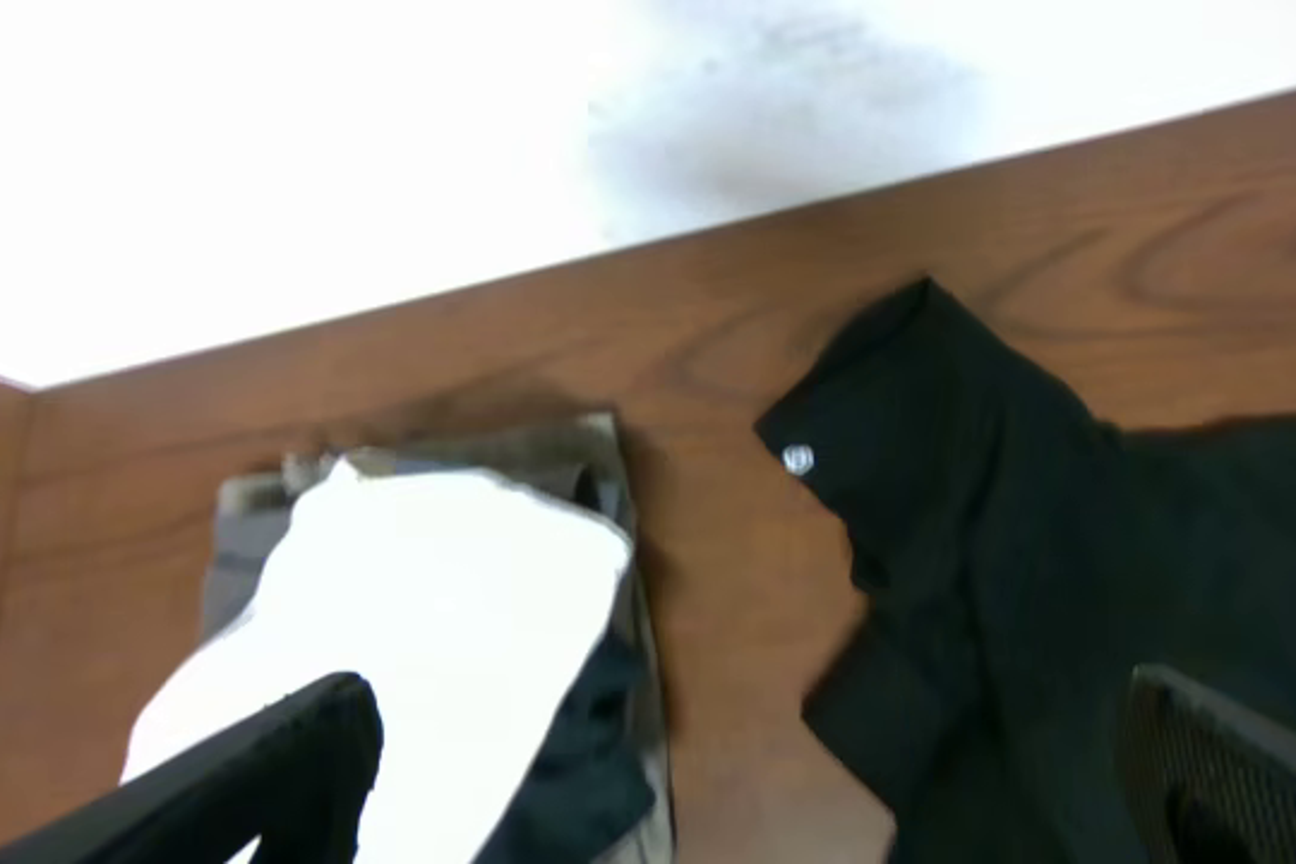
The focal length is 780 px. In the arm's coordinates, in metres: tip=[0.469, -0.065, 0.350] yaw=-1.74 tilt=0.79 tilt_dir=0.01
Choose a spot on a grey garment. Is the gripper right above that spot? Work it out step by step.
Grey garment: pixel (558, 457)
Spot straight below the gripper: (857, 693)
Gap right in the picture ≈ -0.180 m
Gap up in the picture ≈ 0.137 m
Picture right, in the arm's axes = (cos(yaw), sin(yaw)) = (cos(-1.74), sin(-1.74)) = (-0.168, -0.986)
Picture up, in the arm's axes = (-sin(yaw), cos(yaw)) = (0.986, -0.168)
Move = gap right × picture right + gap up × picture up = -0.180 × (-0.168, -0.986) + 0.137 × (0.986, -0.168) = (0.165, 0.154) m
Target = tip + move = (0.469, -0.065) + (0.165, 0.154) = (0.634, 0.089) m
Length of the move = √(0.165² + 0.154²) = 0.226 m
Lined up (within 0.02 m)? 0.226 ≥ 0.02, so no
